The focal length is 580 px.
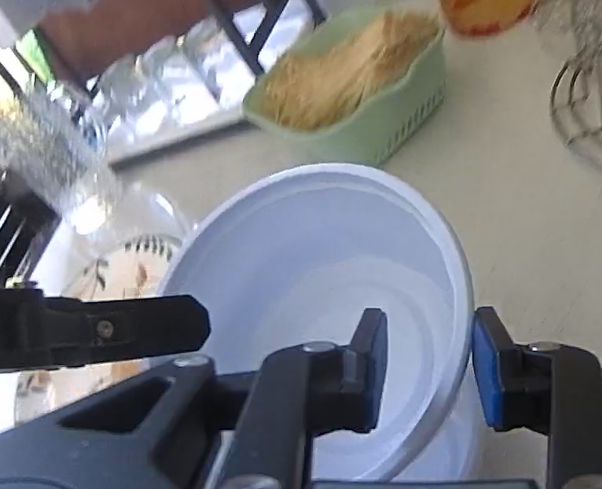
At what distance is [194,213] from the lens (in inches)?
19.06

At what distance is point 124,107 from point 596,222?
52.8 cm

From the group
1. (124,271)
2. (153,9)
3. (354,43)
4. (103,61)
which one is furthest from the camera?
(103,61)

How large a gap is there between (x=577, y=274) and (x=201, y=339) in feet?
0.618

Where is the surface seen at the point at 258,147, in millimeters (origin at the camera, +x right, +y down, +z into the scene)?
(-38, -84, 500)

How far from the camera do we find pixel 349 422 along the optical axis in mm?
98

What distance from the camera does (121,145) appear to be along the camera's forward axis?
0.633m

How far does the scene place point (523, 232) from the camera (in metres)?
0.300

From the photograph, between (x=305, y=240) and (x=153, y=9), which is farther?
(x=153, y=9)

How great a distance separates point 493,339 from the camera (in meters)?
0.109

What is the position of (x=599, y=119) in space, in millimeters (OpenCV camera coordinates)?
(182, -76, 315)

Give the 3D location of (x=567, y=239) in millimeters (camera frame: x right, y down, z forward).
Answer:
(139, -1, 280)

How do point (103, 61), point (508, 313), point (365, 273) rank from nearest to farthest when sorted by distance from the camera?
point (365, 273) → point (508, 313) → point (103, 61)

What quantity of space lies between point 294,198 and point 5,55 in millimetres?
520

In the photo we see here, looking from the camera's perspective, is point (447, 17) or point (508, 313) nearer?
point (508, 313)

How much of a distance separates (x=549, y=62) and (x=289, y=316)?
29.5 cm

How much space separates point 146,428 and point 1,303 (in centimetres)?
7.3

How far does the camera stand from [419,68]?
13.78 inches

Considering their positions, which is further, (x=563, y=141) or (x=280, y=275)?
(x=563, y=141)

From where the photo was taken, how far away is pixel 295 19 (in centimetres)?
57.1

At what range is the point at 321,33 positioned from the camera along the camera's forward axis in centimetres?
44.6

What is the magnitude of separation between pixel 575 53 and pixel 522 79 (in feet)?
0.149

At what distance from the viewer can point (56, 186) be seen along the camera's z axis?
0.544m
